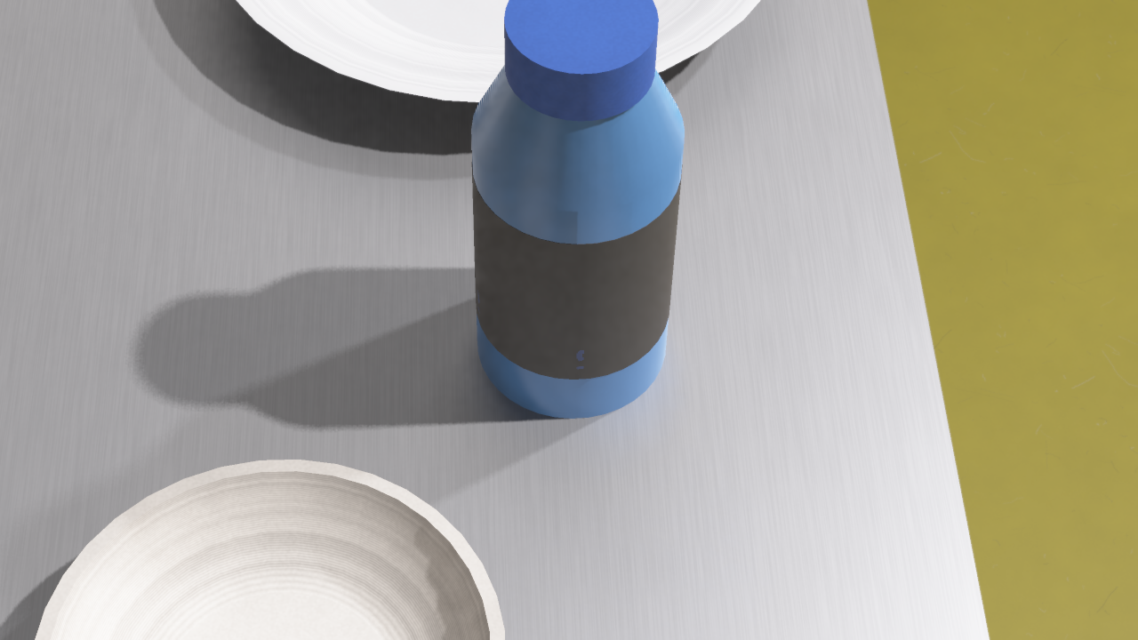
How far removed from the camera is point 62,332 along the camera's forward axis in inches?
19.31

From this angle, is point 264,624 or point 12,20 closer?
point 264,624

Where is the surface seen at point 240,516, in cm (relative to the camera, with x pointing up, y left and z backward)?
(-4.1, 6.9, -44.5)

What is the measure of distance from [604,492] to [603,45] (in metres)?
0.109

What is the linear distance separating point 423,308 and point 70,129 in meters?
0.107

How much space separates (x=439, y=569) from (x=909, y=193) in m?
0.769

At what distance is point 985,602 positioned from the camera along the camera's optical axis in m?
1.005

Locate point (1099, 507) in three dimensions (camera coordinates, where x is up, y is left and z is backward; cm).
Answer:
(-9.2, -26.1, -104.0)

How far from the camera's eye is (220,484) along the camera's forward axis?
1.450ft

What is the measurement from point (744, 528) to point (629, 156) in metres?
0.092

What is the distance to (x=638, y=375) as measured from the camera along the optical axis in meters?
0.475

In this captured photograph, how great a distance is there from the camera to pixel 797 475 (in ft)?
1.541

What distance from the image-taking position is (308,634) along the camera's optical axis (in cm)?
43.8

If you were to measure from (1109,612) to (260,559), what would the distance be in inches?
25.55

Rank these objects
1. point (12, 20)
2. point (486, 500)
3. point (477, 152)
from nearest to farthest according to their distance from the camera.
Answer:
1. point (477, 152)
2. point (486, 500)
3. point (12, 20)

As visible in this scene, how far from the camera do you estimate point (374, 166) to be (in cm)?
52.4

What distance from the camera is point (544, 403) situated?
0.475 m

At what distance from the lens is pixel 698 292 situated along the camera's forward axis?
50.1cm

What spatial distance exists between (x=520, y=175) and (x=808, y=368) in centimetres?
10.1

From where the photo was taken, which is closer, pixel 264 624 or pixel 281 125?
pixel 264 624

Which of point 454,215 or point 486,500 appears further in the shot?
point 454,215

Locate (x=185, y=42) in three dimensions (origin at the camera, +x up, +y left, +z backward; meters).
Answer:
(0.072, 0.100, -0.550)

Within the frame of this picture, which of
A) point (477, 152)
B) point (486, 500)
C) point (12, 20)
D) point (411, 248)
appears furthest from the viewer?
point (12, 20)
